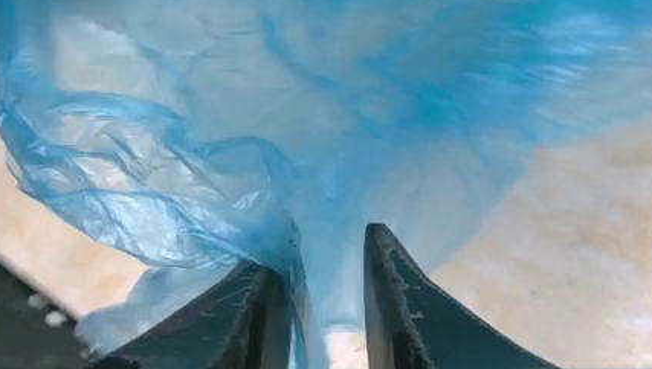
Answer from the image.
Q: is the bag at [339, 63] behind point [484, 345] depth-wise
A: yes
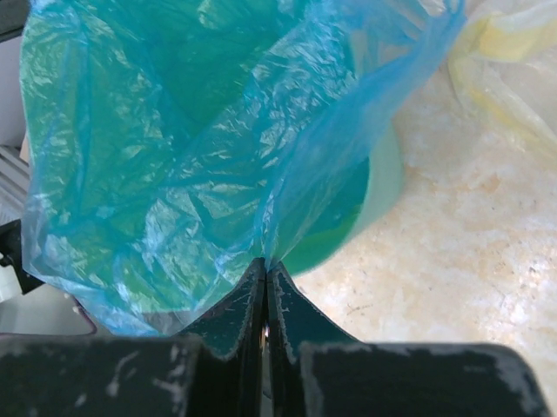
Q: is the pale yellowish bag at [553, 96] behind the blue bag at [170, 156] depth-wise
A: yes
